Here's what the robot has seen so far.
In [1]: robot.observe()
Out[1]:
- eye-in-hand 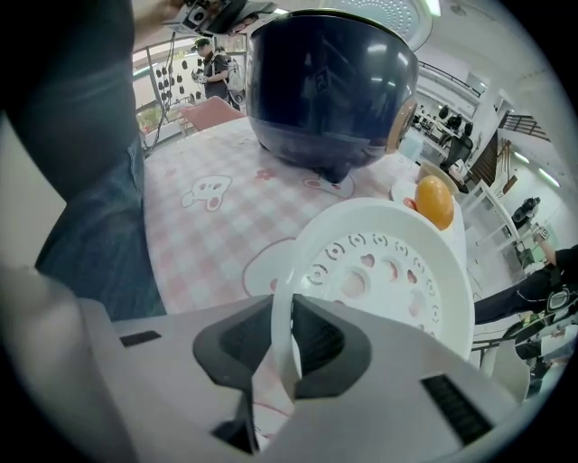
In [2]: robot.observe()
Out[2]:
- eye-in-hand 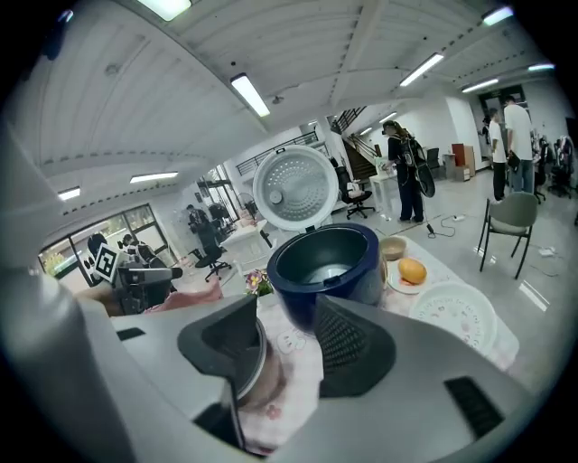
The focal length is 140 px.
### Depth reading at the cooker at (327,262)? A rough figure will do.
About 42 centimetres

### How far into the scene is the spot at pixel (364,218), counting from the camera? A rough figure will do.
About 258 centimetres

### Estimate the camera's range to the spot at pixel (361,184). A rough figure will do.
About 276 centimetres

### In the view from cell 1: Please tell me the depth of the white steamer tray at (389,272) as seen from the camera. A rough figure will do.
About 14 centimetres

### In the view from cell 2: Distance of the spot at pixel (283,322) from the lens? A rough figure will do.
About 40 centimetres

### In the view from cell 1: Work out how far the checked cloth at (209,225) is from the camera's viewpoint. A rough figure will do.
About 16 centimetres

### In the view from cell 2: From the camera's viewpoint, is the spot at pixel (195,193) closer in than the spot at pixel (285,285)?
No

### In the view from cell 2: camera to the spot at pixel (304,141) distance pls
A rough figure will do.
About 349 centimetres

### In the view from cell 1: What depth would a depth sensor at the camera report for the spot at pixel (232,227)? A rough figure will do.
About 16 centimetres

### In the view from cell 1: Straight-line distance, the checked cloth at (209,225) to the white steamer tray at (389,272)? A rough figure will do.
About 24 centimetres

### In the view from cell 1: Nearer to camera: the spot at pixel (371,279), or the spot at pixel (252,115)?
The spot at pixel (371,279)

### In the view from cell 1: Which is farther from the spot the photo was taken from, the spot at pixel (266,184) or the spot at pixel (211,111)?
The spot at pixel (211,111)

